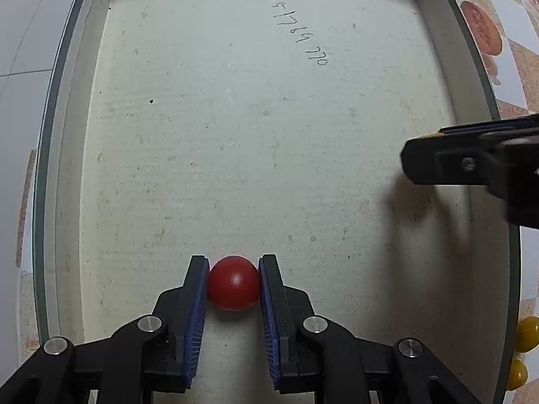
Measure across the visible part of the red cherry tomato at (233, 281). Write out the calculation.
Real size ≈ 2.1 cm
Opposite edges: (233, 255), (233, 311)
Size in pixels = 311 - 255 = 56 px
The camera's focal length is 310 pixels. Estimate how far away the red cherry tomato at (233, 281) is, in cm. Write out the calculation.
Depth = focal length · real size / size in pixels = 310 · 2.1 / 56 = 11.6 cm
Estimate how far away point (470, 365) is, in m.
0.117
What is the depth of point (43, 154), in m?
0.118
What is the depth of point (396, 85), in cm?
14.5
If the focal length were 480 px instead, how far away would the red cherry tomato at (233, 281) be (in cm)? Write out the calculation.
Depth = focal length · real size / size in pixels = 480 · 2.1 / 56 = 18.0 cm
